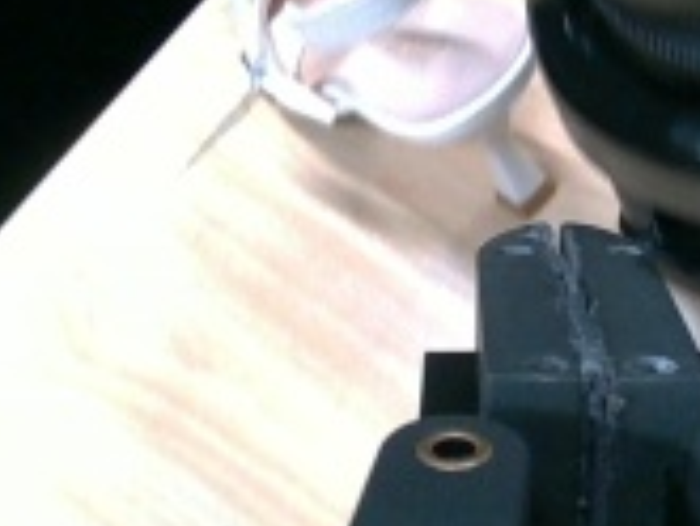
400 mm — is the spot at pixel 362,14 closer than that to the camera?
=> yes
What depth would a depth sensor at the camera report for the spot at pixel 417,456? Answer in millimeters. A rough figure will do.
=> About 72 mm.
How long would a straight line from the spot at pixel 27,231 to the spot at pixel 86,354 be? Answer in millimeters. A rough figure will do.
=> Estimated: 85 mm.
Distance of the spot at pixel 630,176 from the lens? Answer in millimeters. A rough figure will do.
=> Depth: 171 mm.
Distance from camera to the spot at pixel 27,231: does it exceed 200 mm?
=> yes
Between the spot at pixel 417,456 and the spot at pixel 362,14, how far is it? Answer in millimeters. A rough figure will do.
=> Straight line: 168 mm.
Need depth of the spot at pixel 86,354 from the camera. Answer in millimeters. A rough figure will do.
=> About 367 mm from the camera.
